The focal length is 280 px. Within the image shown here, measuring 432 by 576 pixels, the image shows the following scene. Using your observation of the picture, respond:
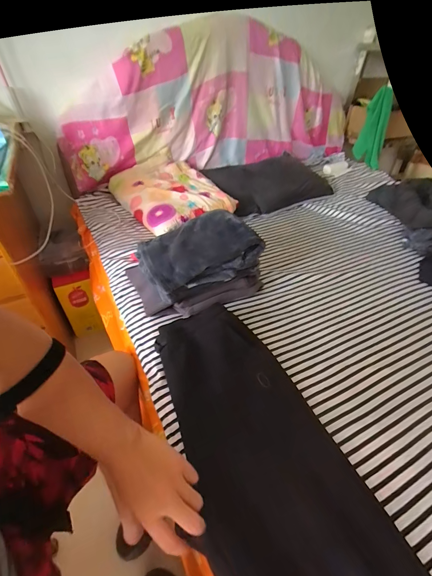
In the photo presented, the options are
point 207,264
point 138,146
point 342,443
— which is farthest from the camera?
point 138,146

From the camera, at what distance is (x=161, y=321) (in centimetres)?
73.5

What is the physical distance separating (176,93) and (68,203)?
0.656 m

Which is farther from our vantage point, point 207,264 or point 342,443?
point 207,264

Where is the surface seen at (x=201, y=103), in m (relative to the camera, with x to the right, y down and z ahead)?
(-0.064, -0.819, 1.238)

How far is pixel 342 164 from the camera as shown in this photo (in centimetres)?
157.7

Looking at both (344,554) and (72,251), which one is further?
(72,251)

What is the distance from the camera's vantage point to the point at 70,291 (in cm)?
110.0

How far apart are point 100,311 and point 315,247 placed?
2.720 ft

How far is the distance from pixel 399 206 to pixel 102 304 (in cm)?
121.5

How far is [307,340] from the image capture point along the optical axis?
715 millimetres

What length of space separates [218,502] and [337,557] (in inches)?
7.04

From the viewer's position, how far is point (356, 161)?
1.587m

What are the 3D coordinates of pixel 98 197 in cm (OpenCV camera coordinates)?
(-49.2, -37.9, 116.6)

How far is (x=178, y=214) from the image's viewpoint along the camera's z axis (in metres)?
1.012

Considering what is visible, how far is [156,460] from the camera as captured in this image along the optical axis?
0.375 m

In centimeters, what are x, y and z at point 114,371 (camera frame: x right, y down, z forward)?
(-24.1, 19.7, 65.8)

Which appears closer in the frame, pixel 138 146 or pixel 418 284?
pixel 418 284

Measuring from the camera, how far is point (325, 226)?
117.3 centimetres

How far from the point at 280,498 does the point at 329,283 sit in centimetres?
64.1

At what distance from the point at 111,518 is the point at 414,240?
51.86 inches

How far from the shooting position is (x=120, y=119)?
3.765 feet

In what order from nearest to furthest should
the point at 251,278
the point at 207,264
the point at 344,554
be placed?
the point at 344,554 → the point at 207,264 → the point at 251,278
